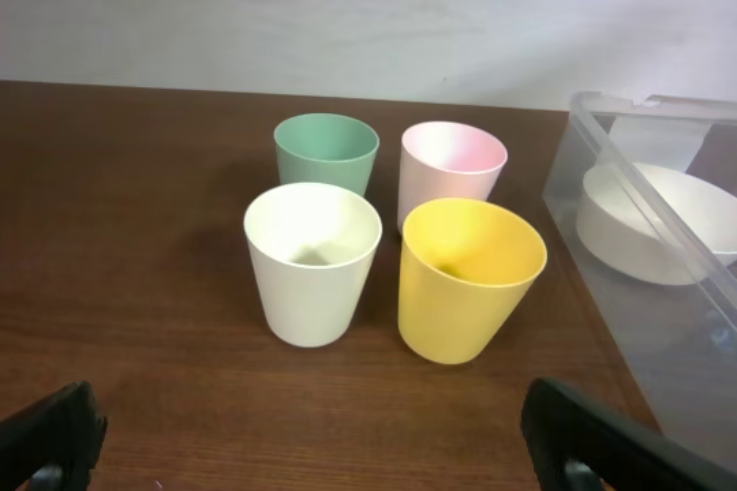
Seen from the camera, would moving leftward make the gripper's sideways miss of the yellow plastic cup located at 474,250 worse?
Answer: Yes
Consider two statements: the green cup located at 325,142 is to the right of the pink plastic cup located at 453,156, and the green cup located at 325,142 is to the left of the pink plastic cup located at 453,156. Which statement fails, the first claim or the second claim?
Answer: The first claim
Suppose the frame were flipped horizontally; would the green cup located at 325,142 then be rightward of the pink plastic cup located at 453,156?
Answer: Yes
